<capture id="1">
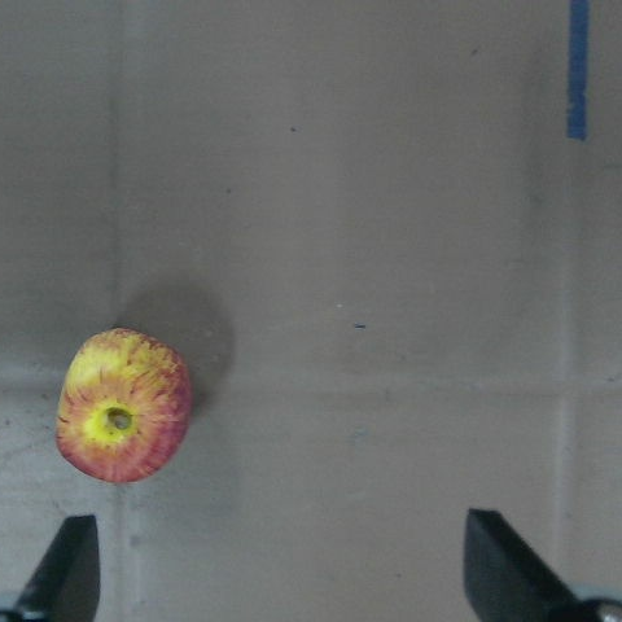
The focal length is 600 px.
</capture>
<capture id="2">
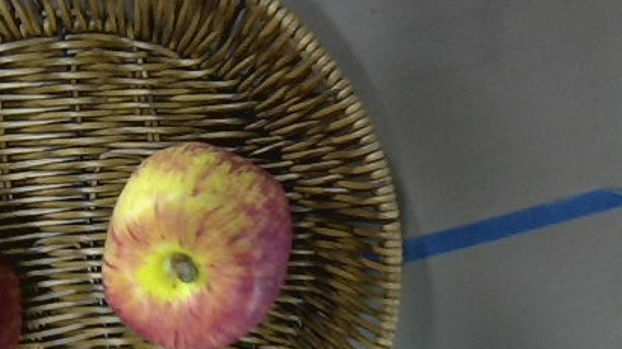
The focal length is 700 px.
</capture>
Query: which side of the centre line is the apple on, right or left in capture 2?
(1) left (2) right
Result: 1
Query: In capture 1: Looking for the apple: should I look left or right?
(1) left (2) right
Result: 1
